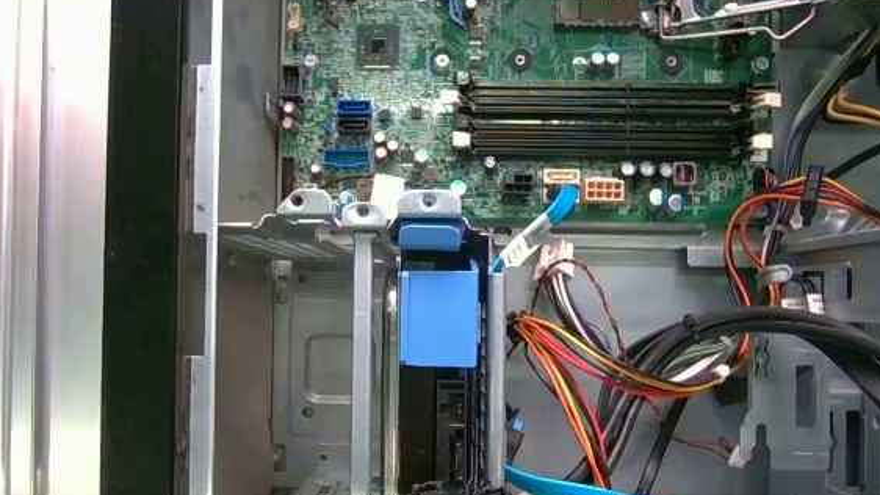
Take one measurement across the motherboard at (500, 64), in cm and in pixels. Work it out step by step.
Real span ≈ 24.7 cm
Edge pixels: (282, 64), (772, 64)
Span in the image = 772 − 282 = 490 px
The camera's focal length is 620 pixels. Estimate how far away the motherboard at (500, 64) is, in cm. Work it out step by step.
Depth = focal length × real span / span in the image = 620 × 24.7 / 490 = 31.3 cm
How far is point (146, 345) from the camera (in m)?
0.157
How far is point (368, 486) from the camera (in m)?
0.175
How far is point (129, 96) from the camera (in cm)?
15.8
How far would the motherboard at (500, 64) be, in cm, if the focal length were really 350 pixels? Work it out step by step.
Depth = focal length × real span / span in the image = 350 × 24.7 / 490 = 17.6 cm
